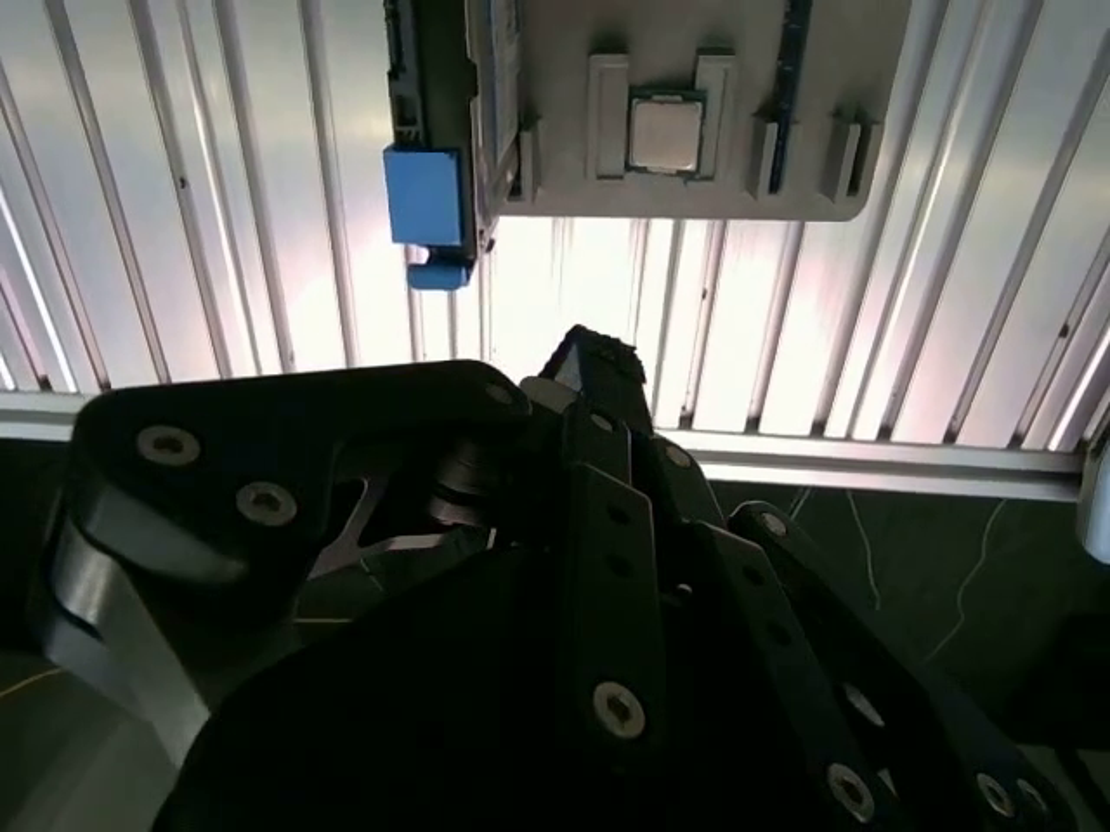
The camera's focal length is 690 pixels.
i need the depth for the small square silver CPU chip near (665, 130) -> 31.4 cm
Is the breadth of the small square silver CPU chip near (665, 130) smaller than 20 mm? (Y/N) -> N
